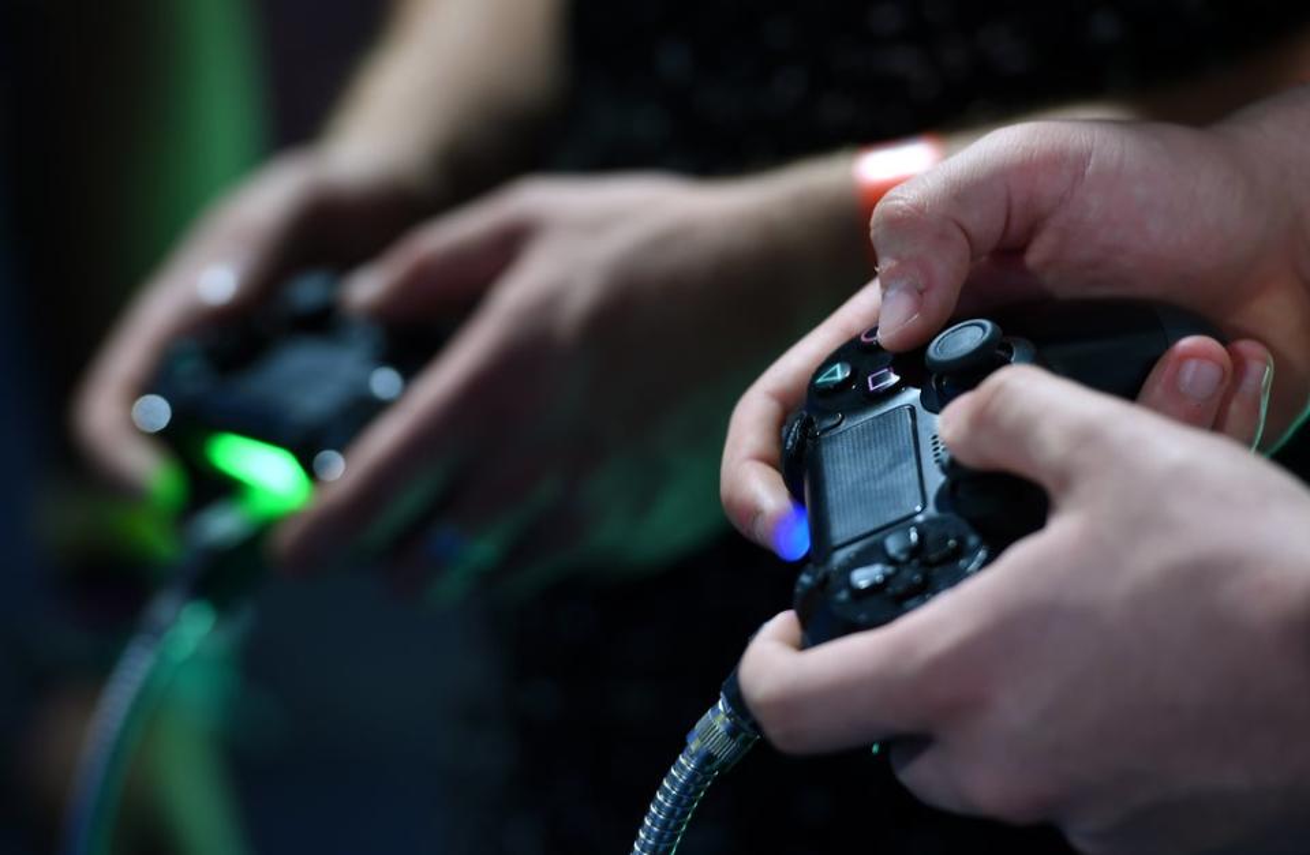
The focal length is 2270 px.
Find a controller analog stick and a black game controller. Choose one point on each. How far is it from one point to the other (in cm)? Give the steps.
Controller analog stick: at (964, 349), depth ~ 59.2 cm
Black game controller: at (906, 465), depth ~ 59.1 cm
Gap in the image plane ~ 3.4 cm
Depth gap = 59.2 - 59.1 = 0.1 cm
Straight-line distance = sqrt(gap in the image plane**2 + depth gap**2) = sqrt(3.4**2 + 0.1**2) = 3.4 cm
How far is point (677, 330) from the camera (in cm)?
93.6
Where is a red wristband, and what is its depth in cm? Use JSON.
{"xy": [893, 168], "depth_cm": 74.8}
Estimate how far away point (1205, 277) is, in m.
0.62
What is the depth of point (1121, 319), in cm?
60.3
